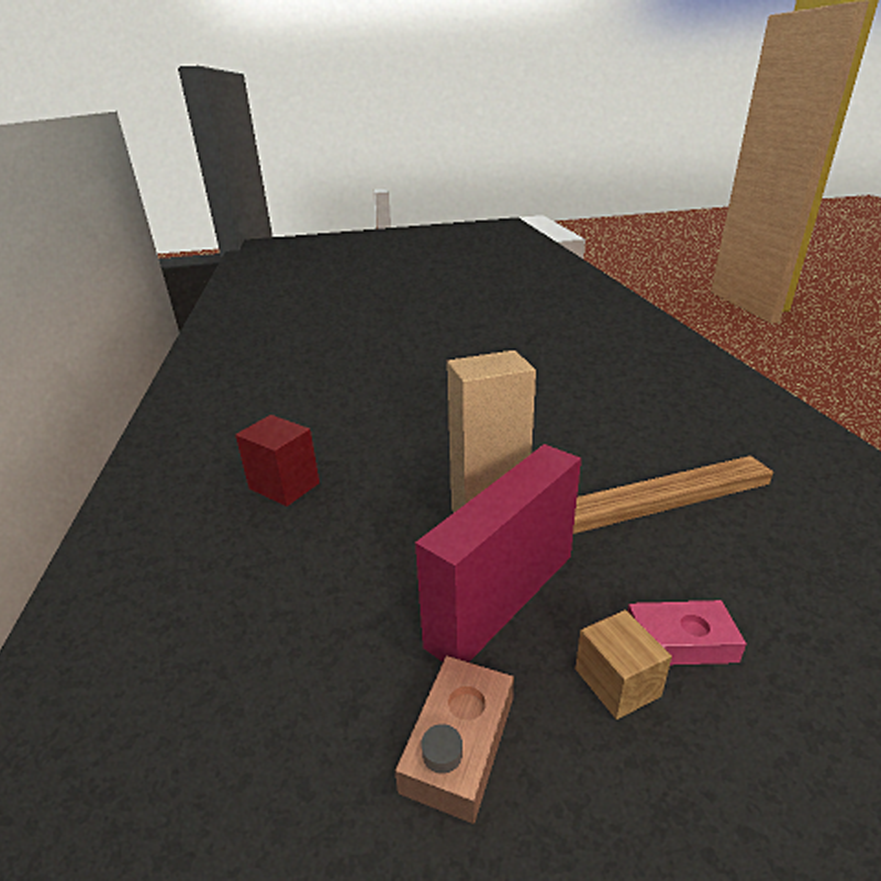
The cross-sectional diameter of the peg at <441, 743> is 0.022 meters.
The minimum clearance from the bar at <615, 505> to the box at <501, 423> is 0.013 meters.
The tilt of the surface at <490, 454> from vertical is 0 degrees.
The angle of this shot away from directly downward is 58 degrees.
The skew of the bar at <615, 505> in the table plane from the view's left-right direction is 18 degrees.
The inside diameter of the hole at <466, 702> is 0.022 meters.
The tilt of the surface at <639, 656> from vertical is 89 degrees.
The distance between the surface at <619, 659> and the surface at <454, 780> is 0.117 meters.
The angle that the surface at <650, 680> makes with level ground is 90 degrees.
